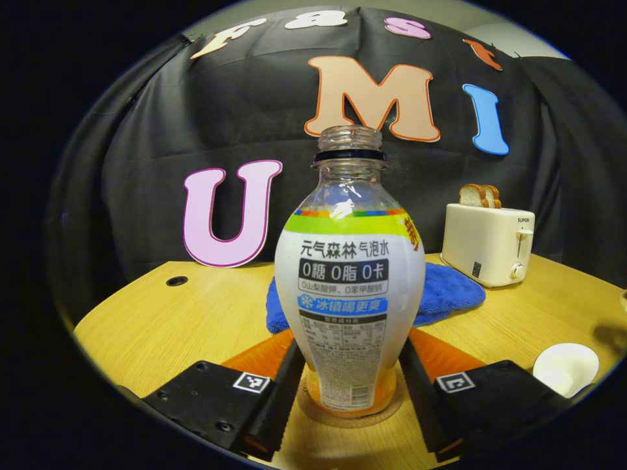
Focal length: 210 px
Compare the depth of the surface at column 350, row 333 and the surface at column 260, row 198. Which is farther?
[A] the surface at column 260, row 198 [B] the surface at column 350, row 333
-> A
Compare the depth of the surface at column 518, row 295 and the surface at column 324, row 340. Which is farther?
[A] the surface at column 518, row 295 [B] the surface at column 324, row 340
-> A
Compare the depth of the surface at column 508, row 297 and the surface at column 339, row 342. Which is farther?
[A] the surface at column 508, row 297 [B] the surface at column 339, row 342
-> A
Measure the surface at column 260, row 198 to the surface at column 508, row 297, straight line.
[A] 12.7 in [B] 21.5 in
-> B
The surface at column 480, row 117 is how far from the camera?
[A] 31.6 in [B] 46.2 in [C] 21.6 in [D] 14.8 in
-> D
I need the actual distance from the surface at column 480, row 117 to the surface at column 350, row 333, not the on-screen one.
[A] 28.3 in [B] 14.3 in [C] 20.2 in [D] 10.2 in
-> A
